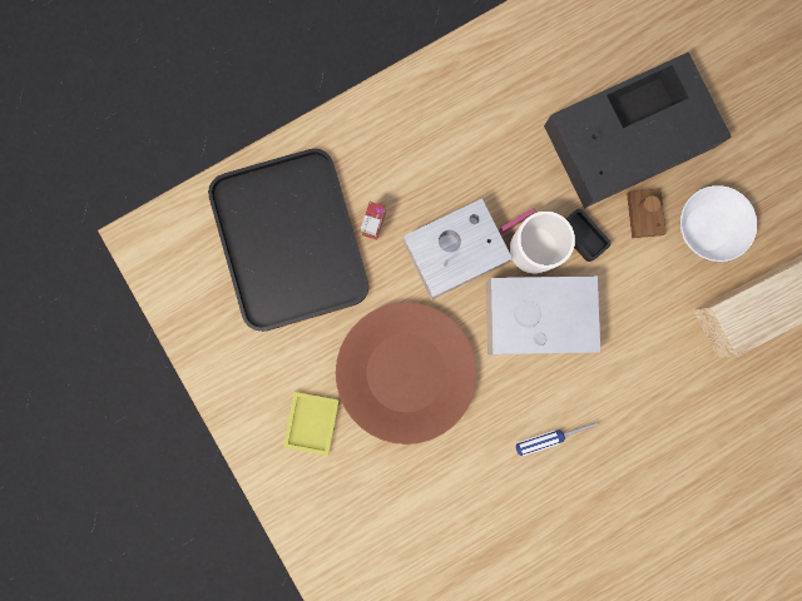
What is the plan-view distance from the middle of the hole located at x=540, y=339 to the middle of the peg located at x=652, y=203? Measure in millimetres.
243mm
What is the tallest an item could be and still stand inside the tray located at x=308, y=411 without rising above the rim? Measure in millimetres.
8mm
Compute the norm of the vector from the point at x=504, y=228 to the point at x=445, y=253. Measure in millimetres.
90mm
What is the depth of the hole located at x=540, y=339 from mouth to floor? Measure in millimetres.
8mm
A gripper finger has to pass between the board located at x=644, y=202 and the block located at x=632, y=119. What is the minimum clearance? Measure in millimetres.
6mm
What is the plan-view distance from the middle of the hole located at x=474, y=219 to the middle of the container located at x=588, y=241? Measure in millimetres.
159mm
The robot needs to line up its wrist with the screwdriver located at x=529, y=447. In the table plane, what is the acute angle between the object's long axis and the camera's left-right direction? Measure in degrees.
18 degrees
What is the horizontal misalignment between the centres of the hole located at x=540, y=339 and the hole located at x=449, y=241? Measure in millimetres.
177mm
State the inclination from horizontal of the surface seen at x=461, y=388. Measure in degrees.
29 degrees
